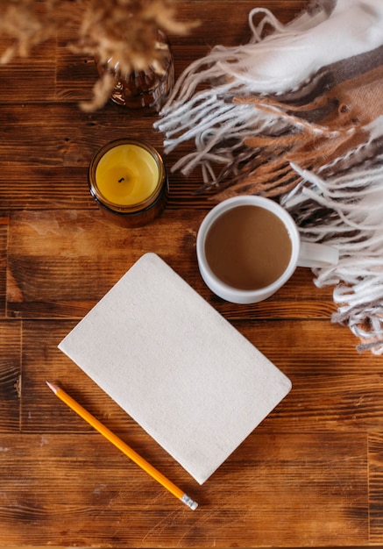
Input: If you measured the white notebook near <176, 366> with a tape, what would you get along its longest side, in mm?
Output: about 186 mm
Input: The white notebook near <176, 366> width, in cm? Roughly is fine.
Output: about 13 cm
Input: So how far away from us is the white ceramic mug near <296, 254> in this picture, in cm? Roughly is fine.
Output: about 81 cm
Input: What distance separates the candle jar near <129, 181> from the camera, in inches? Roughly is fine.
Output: about 34 in
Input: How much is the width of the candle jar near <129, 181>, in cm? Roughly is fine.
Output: about 7 cm
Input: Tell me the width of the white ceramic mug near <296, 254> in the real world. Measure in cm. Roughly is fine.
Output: about 9 cm
